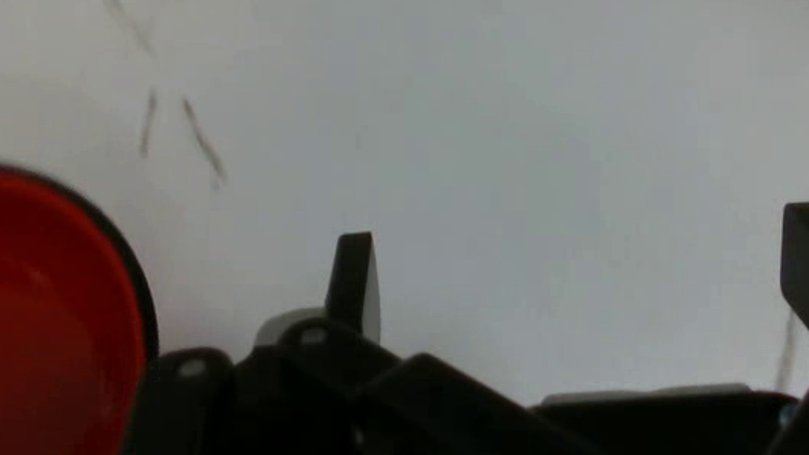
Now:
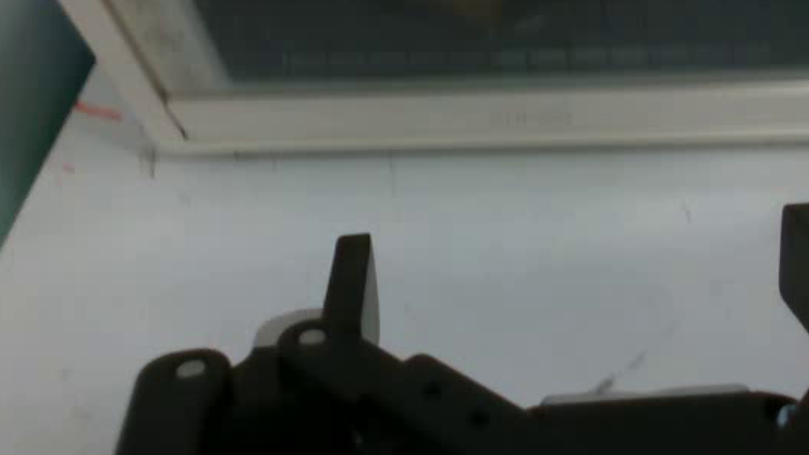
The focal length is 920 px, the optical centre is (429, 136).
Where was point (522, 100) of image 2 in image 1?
out of view
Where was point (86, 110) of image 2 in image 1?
out of view
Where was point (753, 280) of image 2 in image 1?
out of view
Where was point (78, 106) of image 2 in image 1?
out of view
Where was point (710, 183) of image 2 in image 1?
out of view
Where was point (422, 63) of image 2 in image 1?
out of view
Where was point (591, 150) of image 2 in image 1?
out of view
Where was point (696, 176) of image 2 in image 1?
out of view
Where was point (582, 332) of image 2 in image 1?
out of view
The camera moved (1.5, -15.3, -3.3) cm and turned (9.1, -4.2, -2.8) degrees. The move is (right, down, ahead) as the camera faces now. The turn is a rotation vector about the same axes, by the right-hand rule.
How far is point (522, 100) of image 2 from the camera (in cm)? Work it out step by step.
In image 1: out of view, so can't triangulate
Estimated depth ~ 50.7 cm
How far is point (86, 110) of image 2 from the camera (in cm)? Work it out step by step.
In image 1: out of view, so can't triangulate
Estimated depth ~ 59.5 cm
